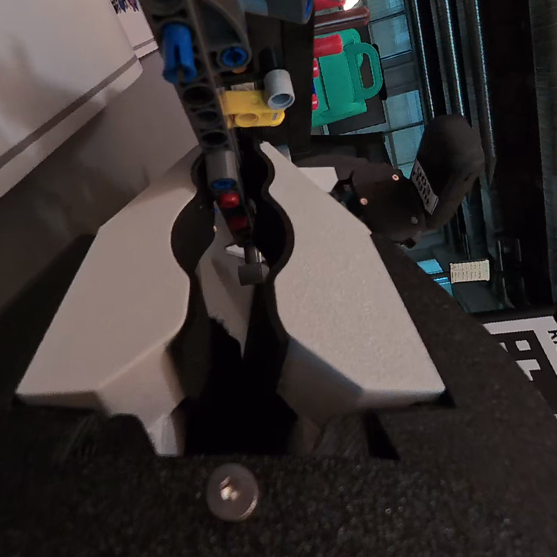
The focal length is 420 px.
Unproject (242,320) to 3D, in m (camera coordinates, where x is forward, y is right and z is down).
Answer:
(0.366, -0.031, 0.030)

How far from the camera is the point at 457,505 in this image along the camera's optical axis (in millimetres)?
57

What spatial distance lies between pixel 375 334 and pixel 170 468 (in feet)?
0.130

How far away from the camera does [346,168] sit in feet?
1.139

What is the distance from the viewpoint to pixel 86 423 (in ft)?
0.208

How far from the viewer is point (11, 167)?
103 mm

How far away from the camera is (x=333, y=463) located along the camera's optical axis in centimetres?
5.9

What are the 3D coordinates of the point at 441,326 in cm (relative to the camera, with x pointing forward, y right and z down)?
(8.1, 2.8, 0.7)

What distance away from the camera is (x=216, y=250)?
326mm

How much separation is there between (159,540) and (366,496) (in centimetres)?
2.4

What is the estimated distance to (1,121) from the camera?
0.332 ft

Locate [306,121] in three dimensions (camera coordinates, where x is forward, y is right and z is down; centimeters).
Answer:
(14.1, 1.0, -5.5)

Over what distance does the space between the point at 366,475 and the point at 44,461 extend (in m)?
0.041

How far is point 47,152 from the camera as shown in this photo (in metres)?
0.113

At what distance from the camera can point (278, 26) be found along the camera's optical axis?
0.089 metres
